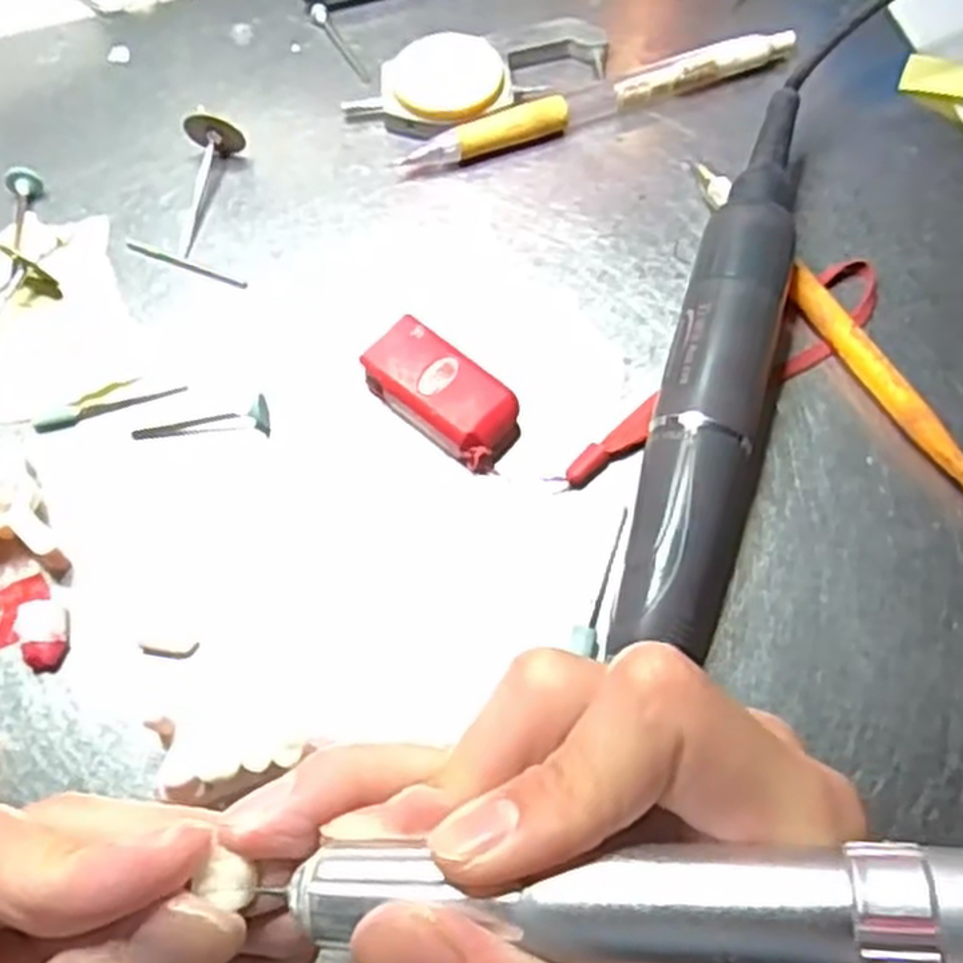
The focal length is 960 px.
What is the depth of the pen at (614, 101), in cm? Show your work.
Opposite edges: (397, 162), (794, 41)
Actual span parallel to the image plane ≈ 13.9 cm
Span in pixels = √((794 - 397)² + (162 - 41)²) = 415 px
Depth = focal length · actual span / span in pixels = 960 · 13.9 / 415 = 32.2 cm
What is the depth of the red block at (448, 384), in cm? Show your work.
Opposite edges: (375, 341), (510, 448)
Actual span parallel to the image plane ≈ 4.9 cm
Span in pixels = √((510 - 375)² + (448 - 341)²) = 172 px
Depth = focal length · actual span / span in pixels = 960 · 4.9 / 172 = 27.3 cm
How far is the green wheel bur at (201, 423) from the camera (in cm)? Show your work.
Opposite edges: (132, 431), (270, 426)
Actual span parallel to the image plane ≈ 4.0 cm
Span in pixels = √((270 - 132)² + (431 - 426)²) = 138 px
Depth = focal length · actual span / span in pixels = 960 · 4.0 / 138 = 27.8 cm
